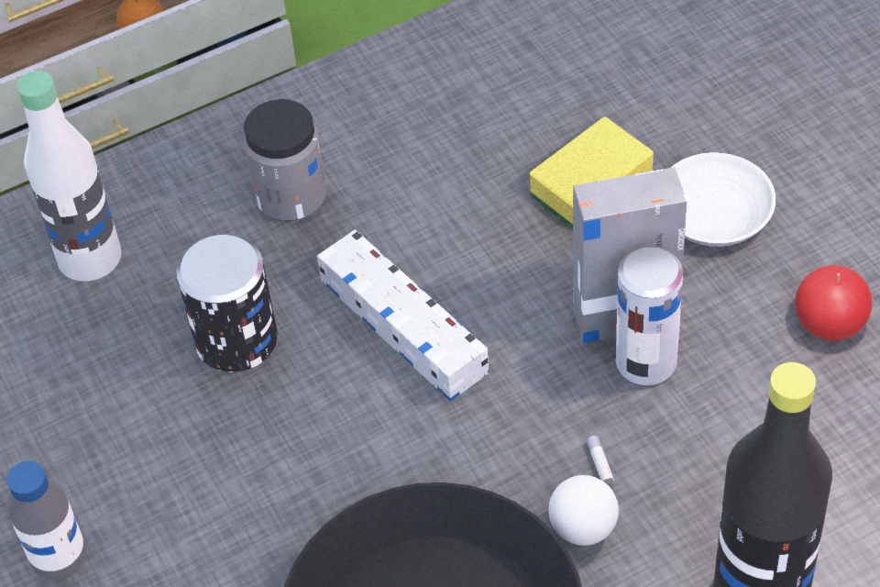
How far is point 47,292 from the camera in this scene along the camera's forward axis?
1.80m

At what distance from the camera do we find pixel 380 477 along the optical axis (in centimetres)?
166.2

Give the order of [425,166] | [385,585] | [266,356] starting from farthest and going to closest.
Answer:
[425,166]
[266,356]
[385,585]

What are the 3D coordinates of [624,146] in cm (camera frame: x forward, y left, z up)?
(182.7, -17.2, 13.7)

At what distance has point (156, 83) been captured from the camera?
3.12 metres

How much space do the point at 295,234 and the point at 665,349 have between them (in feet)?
1.24

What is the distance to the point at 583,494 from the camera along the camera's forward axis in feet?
5.17

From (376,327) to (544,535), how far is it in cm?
27.7

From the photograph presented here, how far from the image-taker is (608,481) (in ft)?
5.38

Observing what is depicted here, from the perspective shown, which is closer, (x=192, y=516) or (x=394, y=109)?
(x=192, y=516)

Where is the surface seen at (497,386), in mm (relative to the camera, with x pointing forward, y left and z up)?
(1712, -50, -81)

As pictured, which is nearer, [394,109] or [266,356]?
[266,356]

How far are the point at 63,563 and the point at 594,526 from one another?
0.43 meters

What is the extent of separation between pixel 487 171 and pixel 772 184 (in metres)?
0.27

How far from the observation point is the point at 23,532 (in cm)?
156.3

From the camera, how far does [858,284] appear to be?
168.7cm

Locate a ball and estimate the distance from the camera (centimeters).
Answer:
(583, 510), 157.1 centimeters

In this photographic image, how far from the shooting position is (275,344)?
1.75m
